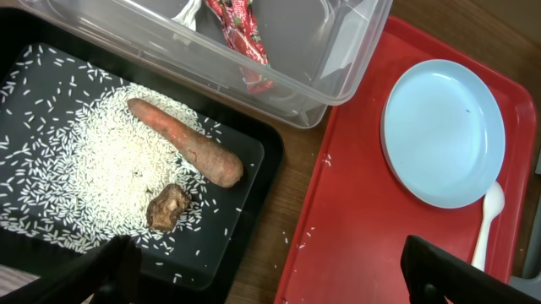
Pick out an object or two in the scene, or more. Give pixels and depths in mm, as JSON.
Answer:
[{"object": "tapered orange-brown carrot-like stick", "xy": [187, 144], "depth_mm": 255}, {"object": "loose white rice grains", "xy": [93, 160], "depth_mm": 258}, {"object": "shallow matt black tray", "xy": [232, 224], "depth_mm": 286}, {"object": "crumpled red-and-white wrapper", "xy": [241, 38], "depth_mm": 288}]

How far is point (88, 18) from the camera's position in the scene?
0.264 m

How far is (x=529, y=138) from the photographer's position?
0.381 meters

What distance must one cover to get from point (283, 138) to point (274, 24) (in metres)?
0.131

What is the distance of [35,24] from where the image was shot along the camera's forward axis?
0.247 metres

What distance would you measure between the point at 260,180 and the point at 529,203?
1.299 feet

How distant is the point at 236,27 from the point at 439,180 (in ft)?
1.014

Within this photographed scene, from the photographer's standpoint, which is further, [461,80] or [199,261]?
[461,80]

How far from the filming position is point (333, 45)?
12.04 inches

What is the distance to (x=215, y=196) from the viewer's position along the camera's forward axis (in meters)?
0.283

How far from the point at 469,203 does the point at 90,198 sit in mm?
422

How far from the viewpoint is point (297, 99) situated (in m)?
0.304

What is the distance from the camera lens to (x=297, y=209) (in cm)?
30.7

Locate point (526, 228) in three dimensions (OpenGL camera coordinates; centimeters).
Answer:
(36.1, -10.7, -38.4)

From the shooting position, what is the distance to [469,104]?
37.0 centimetres

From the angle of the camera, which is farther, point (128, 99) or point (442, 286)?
point (128, 99)

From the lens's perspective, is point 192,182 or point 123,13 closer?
point 123,13

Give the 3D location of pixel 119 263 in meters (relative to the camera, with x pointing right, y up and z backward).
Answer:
(-0.047, -0.034, -0.084)
